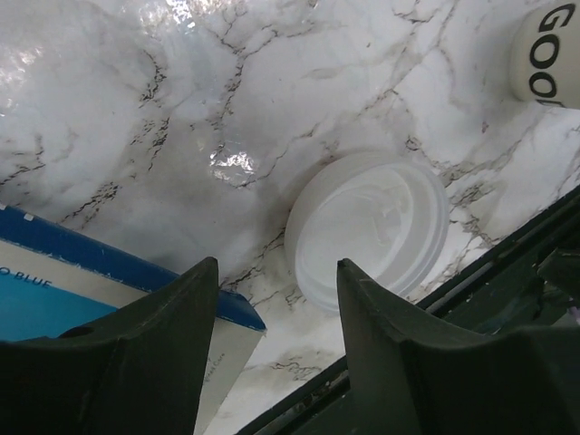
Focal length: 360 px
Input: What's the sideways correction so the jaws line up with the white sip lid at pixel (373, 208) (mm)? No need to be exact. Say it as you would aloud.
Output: Right fifty-seven millimetres.
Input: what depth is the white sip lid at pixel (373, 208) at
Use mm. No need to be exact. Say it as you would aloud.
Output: Two hundred twenty-two millimetres.
